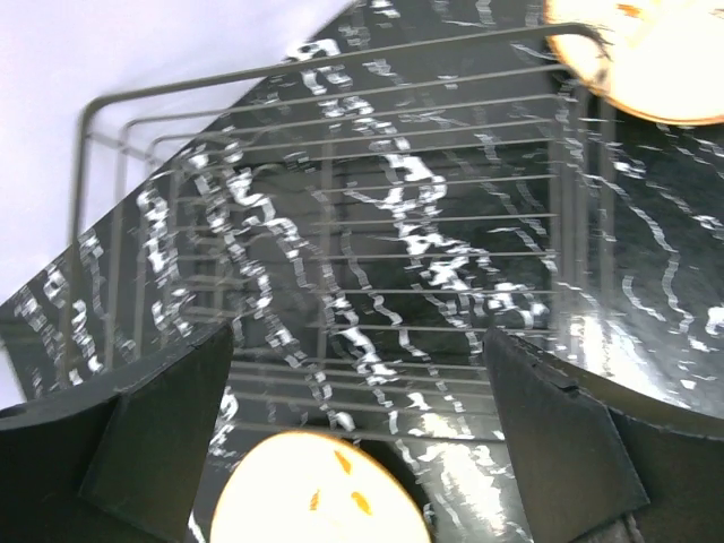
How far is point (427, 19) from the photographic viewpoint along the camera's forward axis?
0.41 m

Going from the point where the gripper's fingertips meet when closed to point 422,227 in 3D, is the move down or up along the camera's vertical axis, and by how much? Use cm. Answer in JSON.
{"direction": "up", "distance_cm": 6.2}

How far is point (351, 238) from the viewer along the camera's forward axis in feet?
1.36

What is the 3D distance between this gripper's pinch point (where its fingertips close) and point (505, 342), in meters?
0.05

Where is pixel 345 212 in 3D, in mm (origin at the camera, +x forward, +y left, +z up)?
(418, 17, 60)

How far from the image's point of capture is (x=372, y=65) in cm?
42.0

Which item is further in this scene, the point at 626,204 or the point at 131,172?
the point at 131,172

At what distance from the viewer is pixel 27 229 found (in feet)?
1.52

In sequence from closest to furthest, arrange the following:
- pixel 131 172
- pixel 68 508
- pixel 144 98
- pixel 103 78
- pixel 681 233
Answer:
pixel 68 508, pixel 681 233, pixel 103 78, pixel 144 98, pixel 131 172

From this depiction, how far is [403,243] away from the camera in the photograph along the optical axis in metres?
0.40

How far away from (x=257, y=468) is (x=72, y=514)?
1.200ft

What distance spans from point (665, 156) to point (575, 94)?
8.6 cm

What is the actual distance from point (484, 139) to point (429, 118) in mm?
55

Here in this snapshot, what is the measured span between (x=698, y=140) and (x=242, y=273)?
1.340 feet

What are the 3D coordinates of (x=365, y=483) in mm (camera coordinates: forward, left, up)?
(378, -2, -179)

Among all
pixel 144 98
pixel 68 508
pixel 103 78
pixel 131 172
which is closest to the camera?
pixel 68 508

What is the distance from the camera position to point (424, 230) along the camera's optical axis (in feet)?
1.29

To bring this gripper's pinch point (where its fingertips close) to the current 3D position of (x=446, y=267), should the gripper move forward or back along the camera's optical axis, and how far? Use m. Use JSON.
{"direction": "forward", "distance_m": 0.237}

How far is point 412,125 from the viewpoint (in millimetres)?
404

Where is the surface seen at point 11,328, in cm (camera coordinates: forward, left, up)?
(53.8, 43.4, -6.5)

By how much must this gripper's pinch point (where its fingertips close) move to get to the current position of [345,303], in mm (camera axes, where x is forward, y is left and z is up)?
(262, 15, -7)

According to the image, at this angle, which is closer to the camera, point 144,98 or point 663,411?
point 663,411

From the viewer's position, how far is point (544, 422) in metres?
0.10

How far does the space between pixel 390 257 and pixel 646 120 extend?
233 millimetres

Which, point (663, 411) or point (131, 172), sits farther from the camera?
point (131, 172)

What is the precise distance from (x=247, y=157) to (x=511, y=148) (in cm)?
26.0

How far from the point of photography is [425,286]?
0.39 metres
